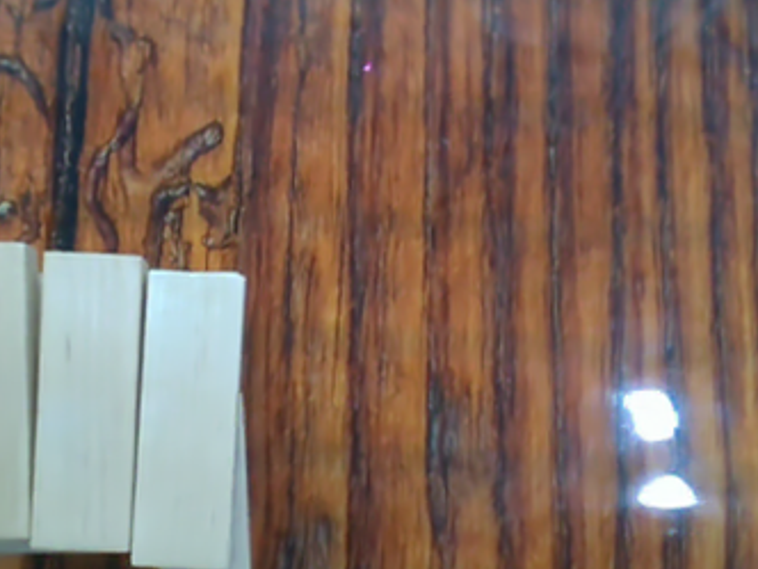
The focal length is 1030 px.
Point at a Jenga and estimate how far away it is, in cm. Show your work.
Location: (85, 401)
Endpoints: (80, 551), (94, 254)
Span in pixels = √((94 − 80)² + (551 − 254)²) = 297 px
Physical span ≈ 7.4 cm
Depth = focal length × physical span / span in pixels = 1030 × 7.4 / 297 = 25.7 cm
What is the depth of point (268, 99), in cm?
34.8
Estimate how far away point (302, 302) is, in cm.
34.7
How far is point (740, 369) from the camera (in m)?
0.345
